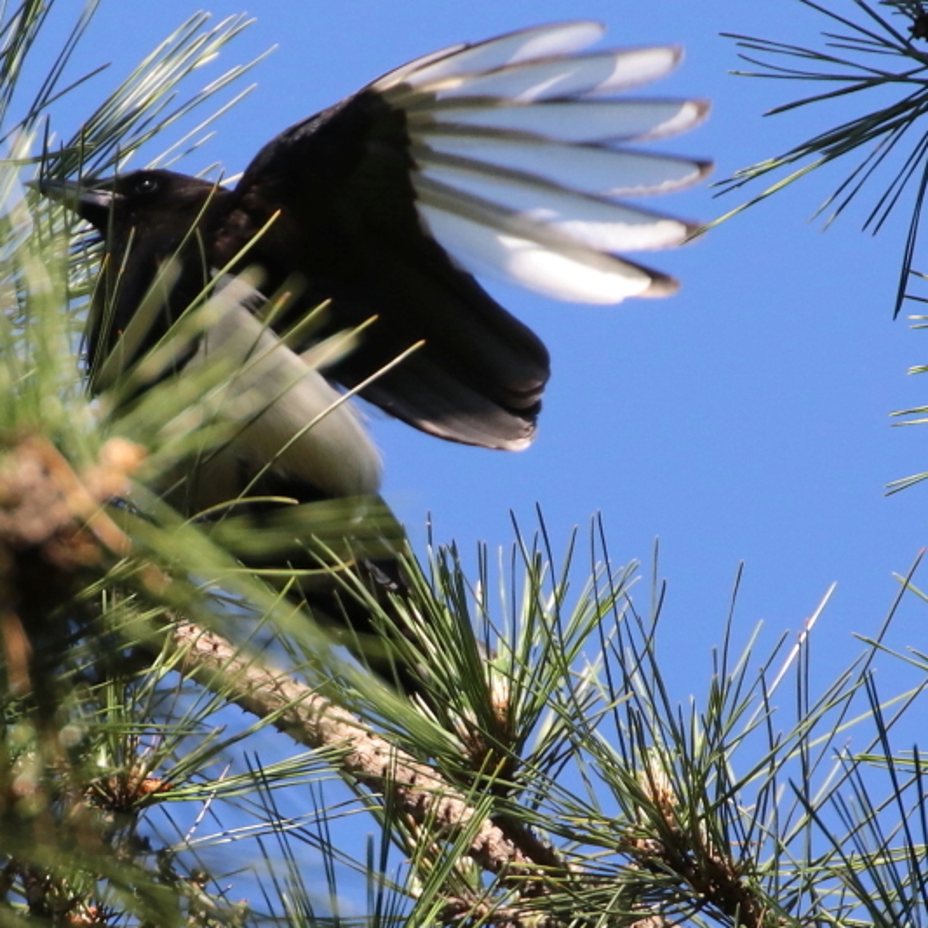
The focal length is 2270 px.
What's the z-distance of the bird at [397, 251] from the camera (centimetres)? No need to be exact.
94 cm
